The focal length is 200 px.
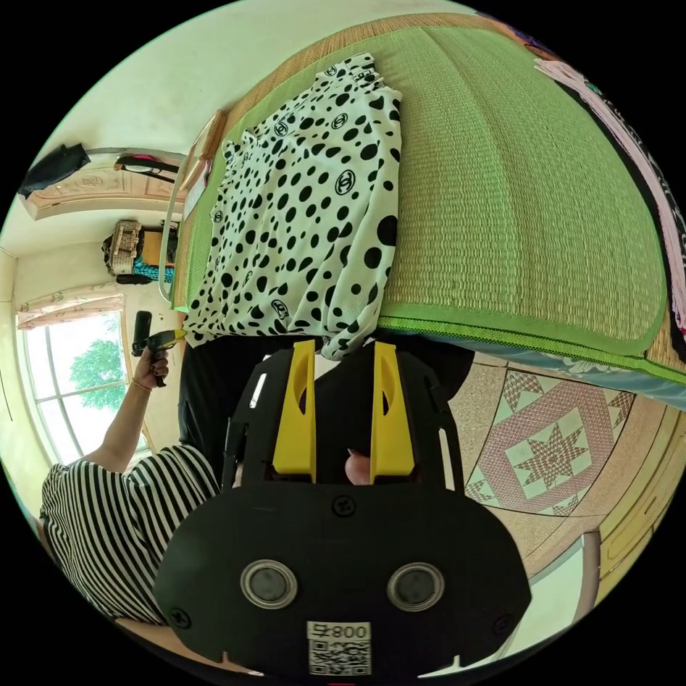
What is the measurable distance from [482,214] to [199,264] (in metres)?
0.685

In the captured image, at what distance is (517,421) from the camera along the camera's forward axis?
0.476 m

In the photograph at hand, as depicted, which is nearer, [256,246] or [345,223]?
[345,223]

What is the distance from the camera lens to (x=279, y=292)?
0.246m

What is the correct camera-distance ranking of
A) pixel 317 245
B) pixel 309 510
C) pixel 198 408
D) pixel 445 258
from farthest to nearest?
pixel 198 408, pixel 317 245, pixel 445 258, pixel 309 510

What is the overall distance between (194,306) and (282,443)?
52.4 centimetres

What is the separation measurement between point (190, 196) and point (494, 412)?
4.748 feet

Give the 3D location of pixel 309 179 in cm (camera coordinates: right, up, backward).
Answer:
(-4.7, 23.3, -23.3)

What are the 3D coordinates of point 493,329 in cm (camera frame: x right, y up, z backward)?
(11.9, 1.2, -13.4)

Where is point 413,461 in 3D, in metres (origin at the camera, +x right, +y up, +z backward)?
(0.024, -0.040, -0.060)

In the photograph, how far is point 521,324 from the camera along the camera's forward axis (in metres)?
0.119

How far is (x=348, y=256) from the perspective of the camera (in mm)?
185

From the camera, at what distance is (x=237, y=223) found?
35.0 cm

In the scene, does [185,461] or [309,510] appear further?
[185,461]

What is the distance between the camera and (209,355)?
0.412m

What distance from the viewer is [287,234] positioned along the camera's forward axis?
260 mm

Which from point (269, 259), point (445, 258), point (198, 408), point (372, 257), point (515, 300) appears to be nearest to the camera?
point (515, 300)

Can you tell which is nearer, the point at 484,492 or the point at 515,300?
the point at 515,300

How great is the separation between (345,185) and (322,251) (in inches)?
3.50

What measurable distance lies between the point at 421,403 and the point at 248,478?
0.232ft

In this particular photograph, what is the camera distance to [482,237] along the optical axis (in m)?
0.129

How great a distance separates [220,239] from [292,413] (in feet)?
1.670

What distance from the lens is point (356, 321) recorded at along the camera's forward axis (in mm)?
186
